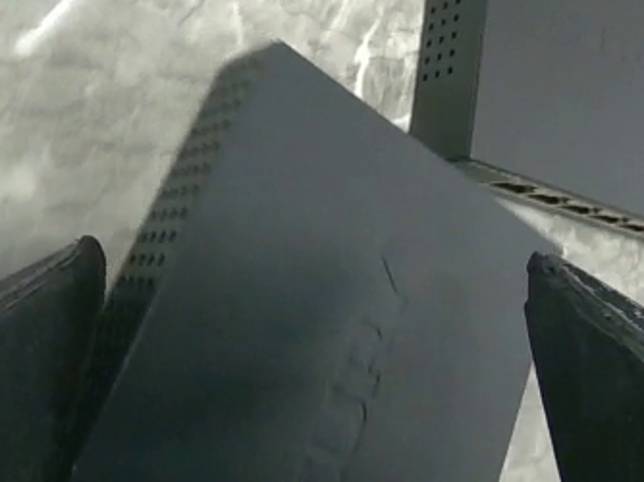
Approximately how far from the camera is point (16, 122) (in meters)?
0.15

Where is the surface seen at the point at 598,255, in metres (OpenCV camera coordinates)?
(0.091, 0.005, 0.247)

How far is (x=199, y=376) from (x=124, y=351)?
15mm

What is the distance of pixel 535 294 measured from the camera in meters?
0.14

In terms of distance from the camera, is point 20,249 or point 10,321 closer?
point 10,321

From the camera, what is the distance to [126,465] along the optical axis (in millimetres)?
139

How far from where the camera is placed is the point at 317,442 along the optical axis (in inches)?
6.08

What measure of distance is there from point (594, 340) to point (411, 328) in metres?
0.06

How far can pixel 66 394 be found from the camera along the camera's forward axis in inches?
5.26

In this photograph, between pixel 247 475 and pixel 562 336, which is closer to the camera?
pixel 562 336

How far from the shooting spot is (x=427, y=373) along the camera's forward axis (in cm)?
17.0

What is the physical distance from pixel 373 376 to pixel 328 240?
31 mm

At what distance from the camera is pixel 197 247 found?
0.14 metres

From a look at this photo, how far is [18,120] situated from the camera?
0.15 metres

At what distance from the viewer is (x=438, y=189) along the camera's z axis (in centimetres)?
17.2

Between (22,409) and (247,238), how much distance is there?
49 millimetres

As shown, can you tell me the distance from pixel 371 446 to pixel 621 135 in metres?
0.12

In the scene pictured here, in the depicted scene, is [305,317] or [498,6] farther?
[498,6]

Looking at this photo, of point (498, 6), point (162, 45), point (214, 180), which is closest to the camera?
point (214, 180)

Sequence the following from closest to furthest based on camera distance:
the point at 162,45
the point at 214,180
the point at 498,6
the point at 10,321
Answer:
the point at 10,321
the point at 214,180
the point at 162,45
the point at 498,6

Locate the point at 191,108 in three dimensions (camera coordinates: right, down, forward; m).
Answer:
(-0.029, -0.030, 0.168)

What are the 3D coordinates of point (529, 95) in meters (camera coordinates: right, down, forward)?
(0.055, -0.038, 0.194)

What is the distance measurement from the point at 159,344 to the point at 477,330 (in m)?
0.08
